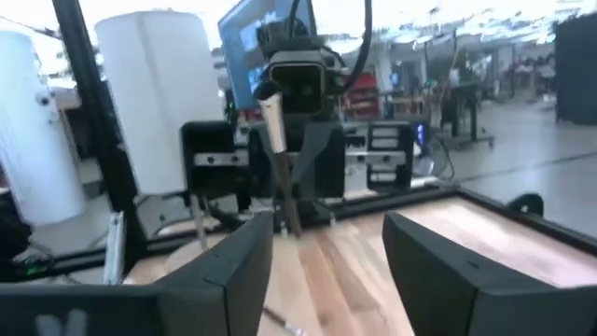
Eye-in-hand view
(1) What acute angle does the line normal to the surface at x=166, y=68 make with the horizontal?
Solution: around 0 degrees
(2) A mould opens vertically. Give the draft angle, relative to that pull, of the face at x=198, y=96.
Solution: around 2 degrees
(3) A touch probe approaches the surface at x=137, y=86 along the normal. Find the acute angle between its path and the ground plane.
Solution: around 1 degree
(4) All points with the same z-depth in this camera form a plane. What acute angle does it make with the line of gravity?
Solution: around 14 degrees
